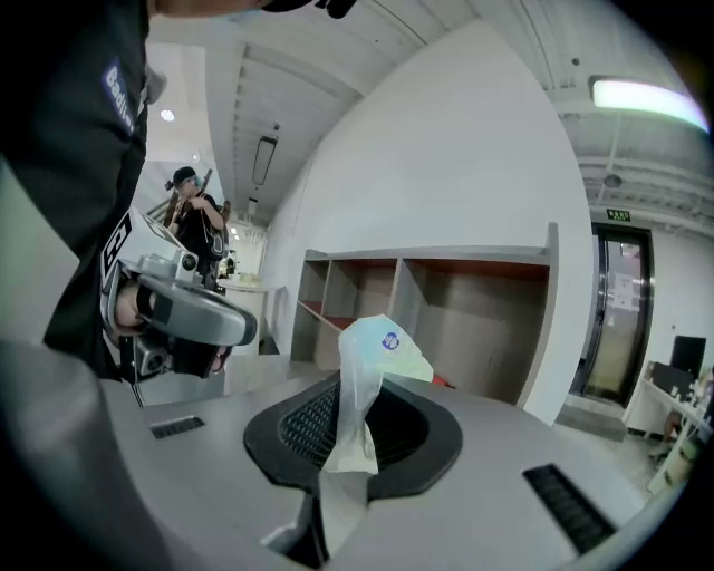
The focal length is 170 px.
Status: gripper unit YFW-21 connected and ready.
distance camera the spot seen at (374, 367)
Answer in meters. 0.088 meters
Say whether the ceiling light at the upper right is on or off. It's on.
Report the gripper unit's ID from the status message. YFW-21
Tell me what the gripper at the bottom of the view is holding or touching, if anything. It seems to be holding a crumpled, whitish plastic wrapper or packet with a small blue logo.
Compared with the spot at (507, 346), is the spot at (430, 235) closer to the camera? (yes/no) no
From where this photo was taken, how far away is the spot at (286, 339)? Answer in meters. 1.365 meters
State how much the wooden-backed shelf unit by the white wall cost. I can't tell what the shelf unit cost from a photo.
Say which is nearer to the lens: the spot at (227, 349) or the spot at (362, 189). the spot at (227, 349)
